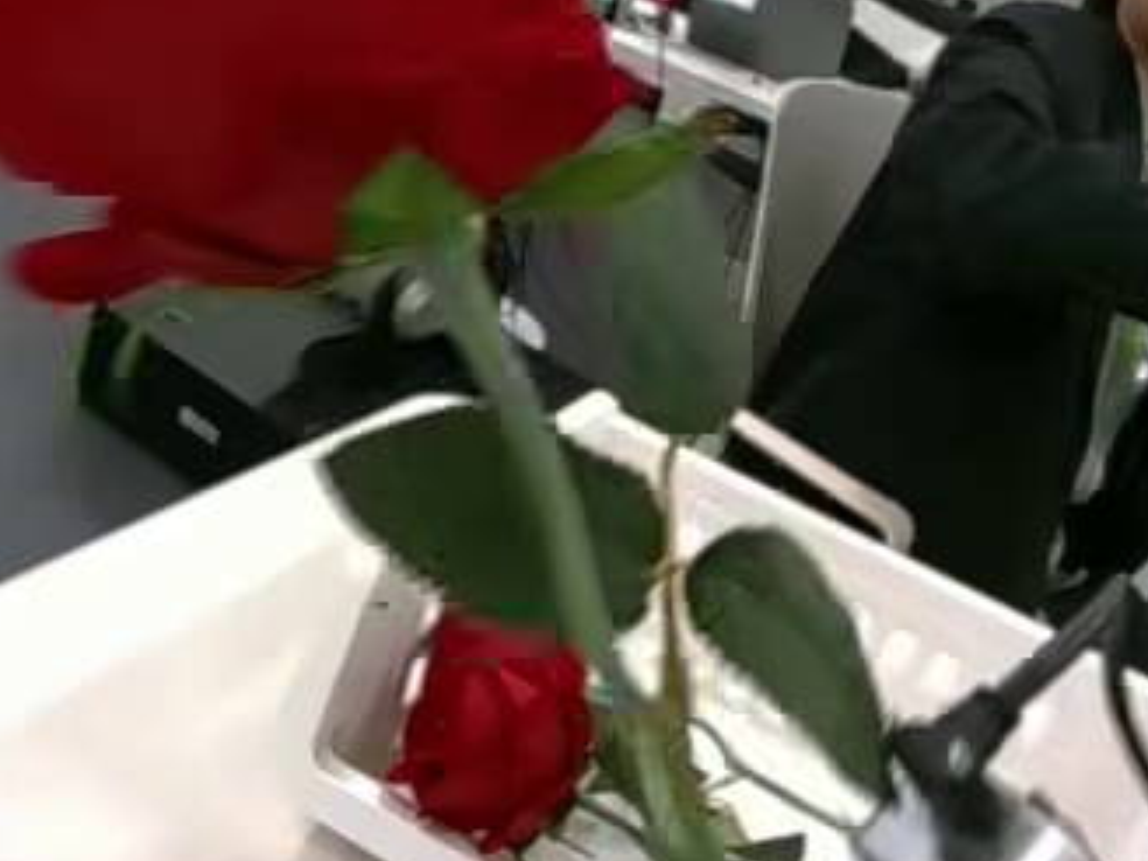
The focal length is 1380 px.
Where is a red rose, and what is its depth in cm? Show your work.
Pixel: (495, 736)
Edge pixels: (409, 711), (582, 768)
Span in pixels = sqrt((582 - 409)**2 + (768 - 711)**2) = 182 px
True span ~ 7.4 cm
Distance = focal length * true span / span in pixels = 1380 * 7.4 / 182 = 56.1 cm
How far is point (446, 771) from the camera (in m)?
0.515
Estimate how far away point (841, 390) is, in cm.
108.9
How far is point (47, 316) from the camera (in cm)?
249.7
